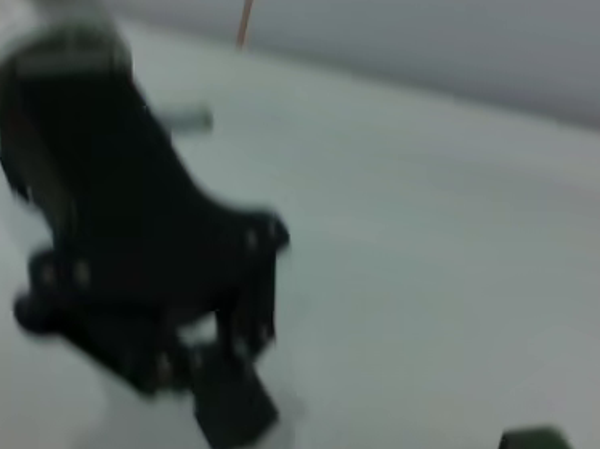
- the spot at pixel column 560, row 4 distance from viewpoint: 696 millimeters
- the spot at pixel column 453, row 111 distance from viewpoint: 745 millimeters
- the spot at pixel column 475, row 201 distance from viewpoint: 643 millimeters
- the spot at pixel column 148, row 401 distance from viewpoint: 413 millimeters
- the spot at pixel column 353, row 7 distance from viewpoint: 693 millimeters
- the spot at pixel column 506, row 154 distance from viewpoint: 712 millimeters
